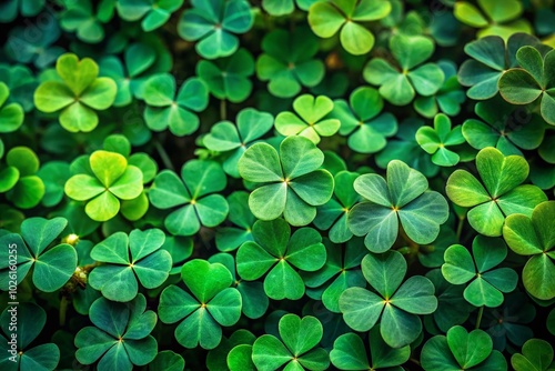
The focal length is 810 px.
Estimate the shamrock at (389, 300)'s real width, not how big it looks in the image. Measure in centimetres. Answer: 2.6 centimetres
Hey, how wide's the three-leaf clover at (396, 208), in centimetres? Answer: 3.1 centimetres
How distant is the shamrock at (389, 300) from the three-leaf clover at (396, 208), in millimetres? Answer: 29 millimetres
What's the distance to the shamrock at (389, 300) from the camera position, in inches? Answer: 9.8 inches
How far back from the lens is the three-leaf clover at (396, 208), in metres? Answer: 0.255 metres
